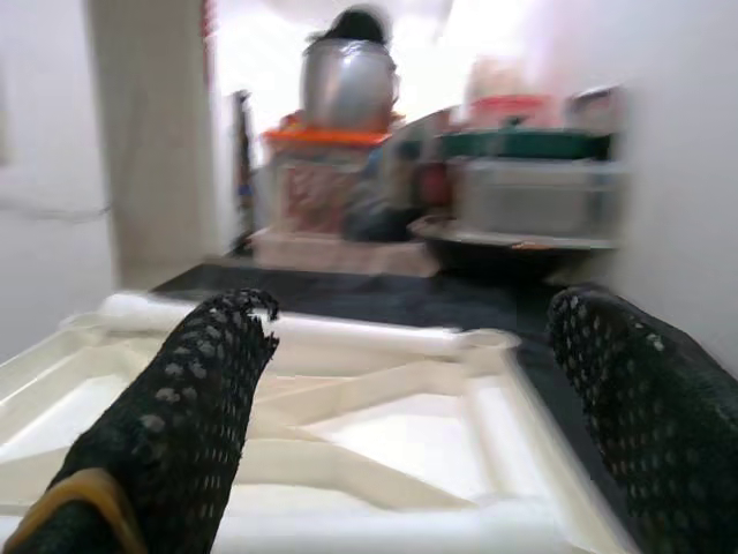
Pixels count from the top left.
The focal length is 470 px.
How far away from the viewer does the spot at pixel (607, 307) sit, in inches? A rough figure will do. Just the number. 3
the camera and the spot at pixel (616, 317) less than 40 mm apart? no
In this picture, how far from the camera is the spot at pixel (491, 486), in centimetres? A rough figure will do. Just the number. 32
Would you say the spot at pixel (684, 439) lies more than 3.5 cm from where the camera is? yes
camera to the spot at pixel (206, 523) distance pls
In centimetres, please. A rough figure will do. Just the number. 7
